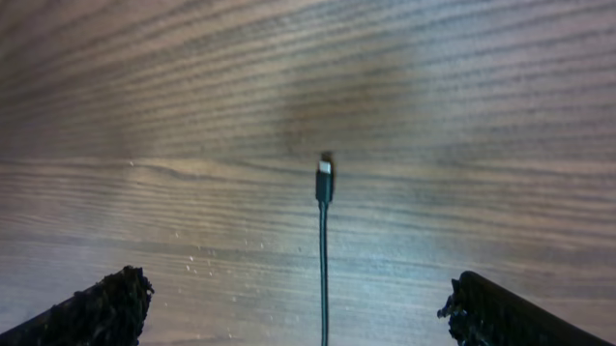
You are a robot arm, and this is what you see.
the surface at column 220, row 119 farther than the surface at column 492, row 17 by (cm) ... 4.9
the surface at column 136, row 176 depth value (cm) ... 23.8
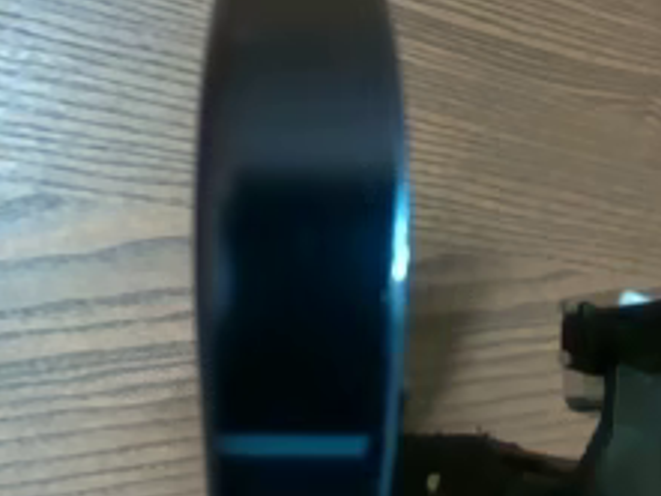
the surface at column 423, row 46 farther than the surface at column 16, row 345 by (cm) ... 8.9
the surface at column 656, row 255 depth value (cm) ... 50.2
